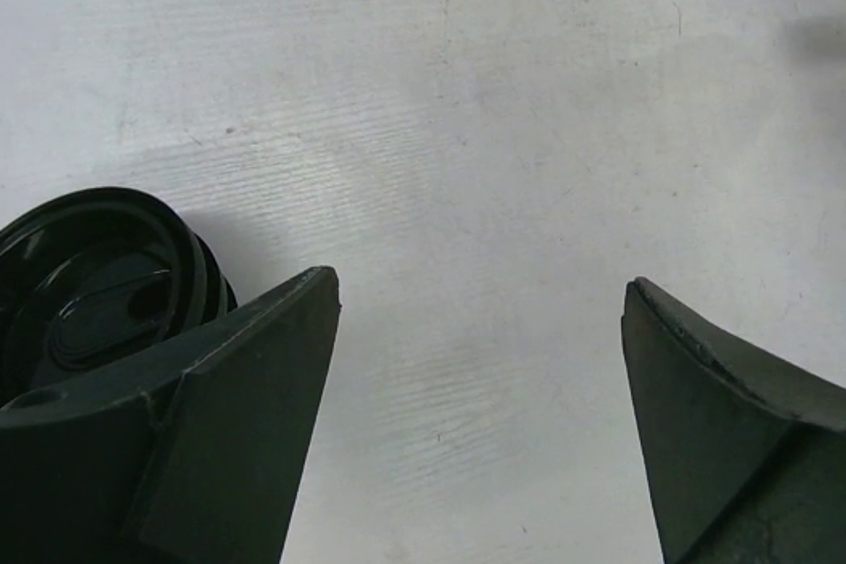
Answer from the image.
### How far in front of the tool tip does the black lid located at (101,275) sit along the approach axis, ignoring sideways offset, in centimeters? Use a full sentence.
The fingertips would come level with the black lid located at (101,275) after a forward move of 4.2 centimeters.

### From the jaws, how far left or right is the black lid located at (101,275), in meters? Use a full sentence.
The sideways correction needed to align the end effector with the black lid located at (101,275) is 0.139 meters left.

